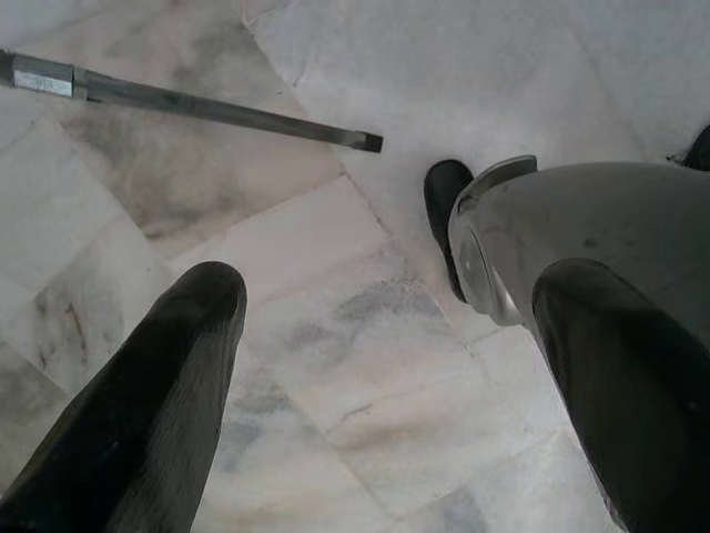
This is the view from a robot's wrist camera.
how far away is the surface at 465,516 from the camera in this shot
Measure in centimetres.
About 68 cm
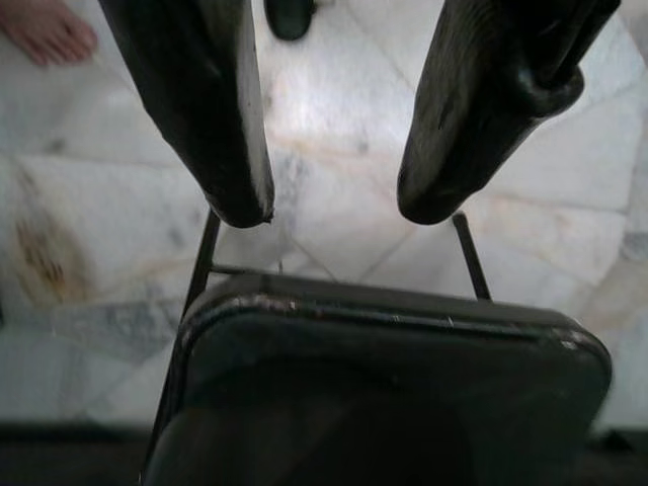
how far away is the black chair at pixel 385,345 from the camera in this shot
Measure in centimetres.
About 29 cm
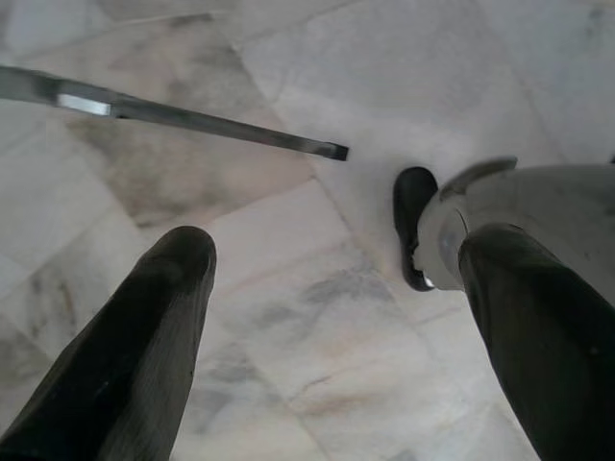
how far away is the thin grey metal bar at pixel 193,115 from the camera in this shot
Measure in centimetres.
About 36 cm
